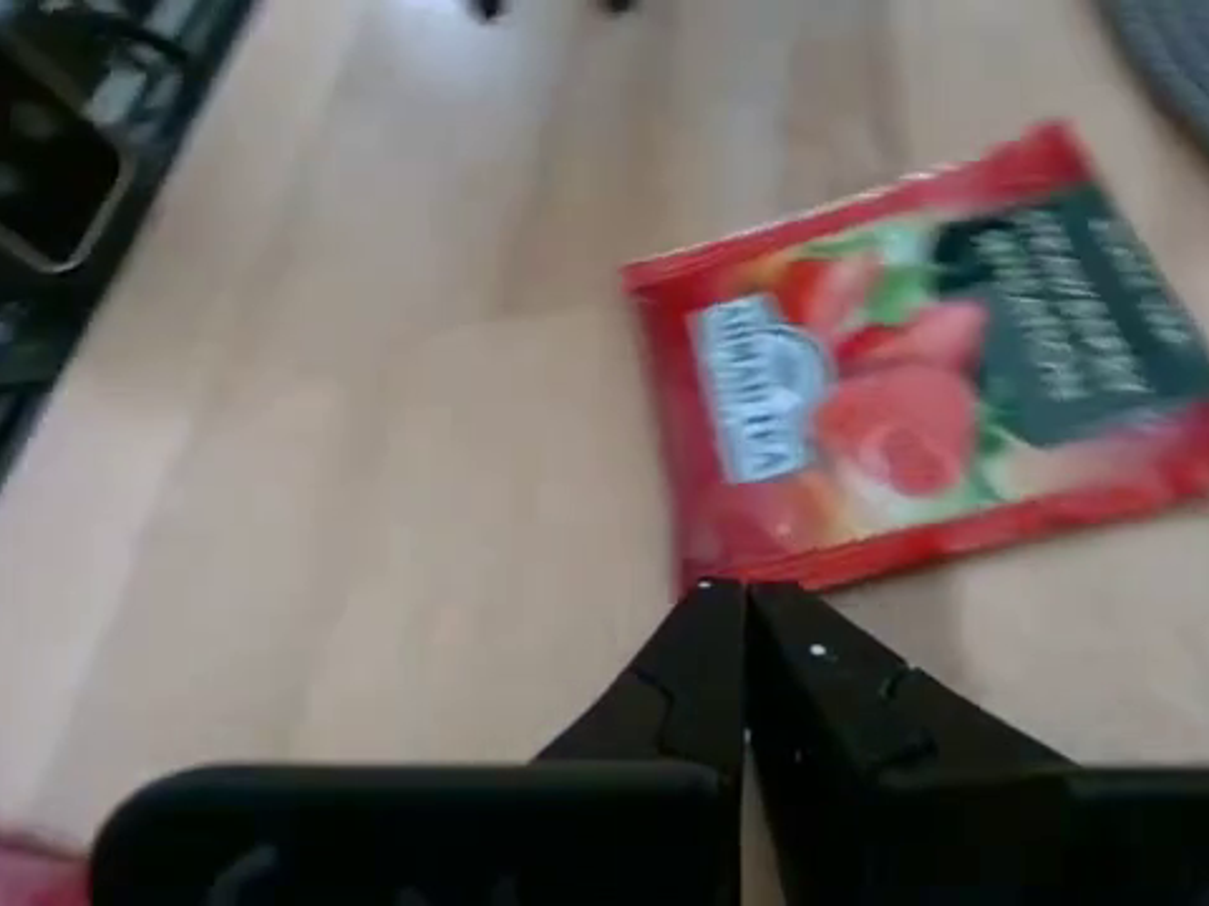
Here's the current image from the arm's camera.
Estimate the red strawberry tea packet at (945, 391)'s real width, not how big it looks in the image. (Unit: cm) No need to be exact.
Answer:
8
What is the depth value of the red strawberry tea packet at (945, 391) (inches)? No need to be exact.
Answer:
5
